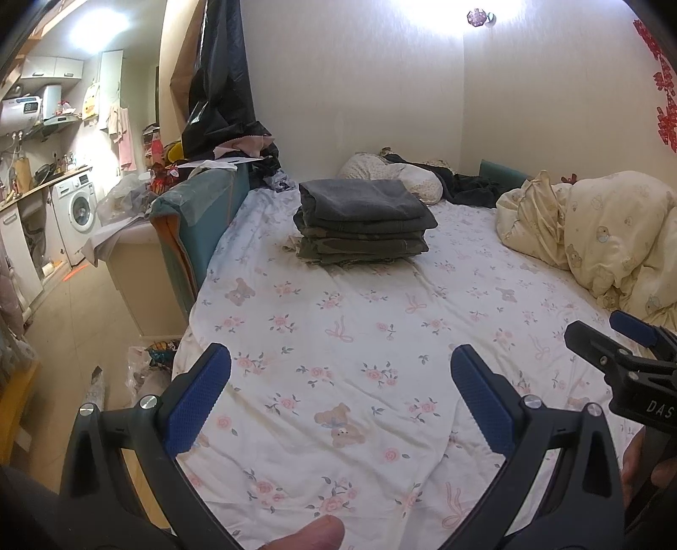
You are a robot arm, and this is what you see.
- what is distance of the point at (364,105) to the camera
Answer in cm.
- 141.6 centimetres
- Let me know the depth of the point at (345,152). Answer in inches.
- 61.2 inches
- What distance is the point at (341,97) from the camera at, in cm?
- 136.8 centimetres
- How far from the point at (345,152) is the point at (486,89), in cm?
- 108.9 centimetres
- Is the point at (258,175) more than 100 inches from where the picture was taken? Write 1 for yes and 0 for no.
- 0
